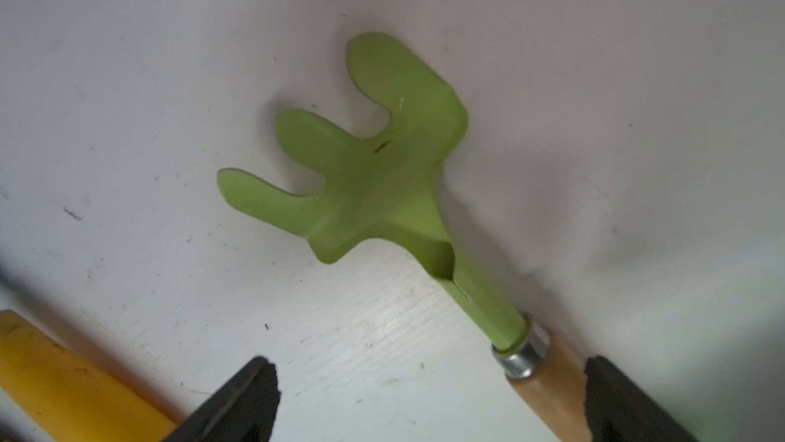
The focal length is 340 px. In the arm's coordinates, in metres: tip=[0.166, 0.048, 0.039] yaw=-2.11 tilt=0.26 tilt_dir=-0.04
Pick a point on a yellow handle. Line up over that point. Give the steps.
Yellow handle: at (106, 426)
Going straight down, the gripper lands at: (436, 301)
Error right in the picture ~ -0.130 m
Error up in the picture ~ -0.051 m
Picture right, in the arm's axes = (cos(yaw), sin(yaw)) = (cos(-2.11), sin(-2.11)) = (-0.513, -0.858)
Picture up, in the arm's axes = (-sin(yaw), cos(yaw)) = (0.858, -0.513)
Move = error right * picture right + error up * picture up = -0.130 * (-0.513, -0.858) + (-0.051) * (0.858, -0.513) = (0.023, 0.138) m
Target = tip + move = (0.166, 0.048) + (0.023, 0.138) = (0.189, 0.186) m
Distance to move = sqrt(0.023**2 + 0.138**2) = 0.140 m
Lined up already (within 0.02 m)? 0.140 >= 0.02, so no
